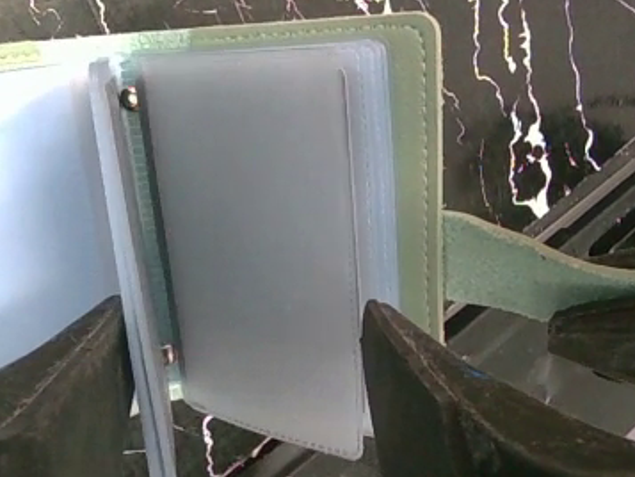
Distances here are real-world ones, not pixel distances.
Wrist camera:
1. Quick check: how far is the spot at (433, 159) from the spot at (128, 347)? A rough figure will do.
Approximately 7 centimeters.
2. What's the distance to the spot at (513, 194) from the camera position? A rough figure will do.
Approximately 28 centimeters.
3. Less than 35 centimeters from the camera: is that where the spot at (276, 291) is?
Yep.
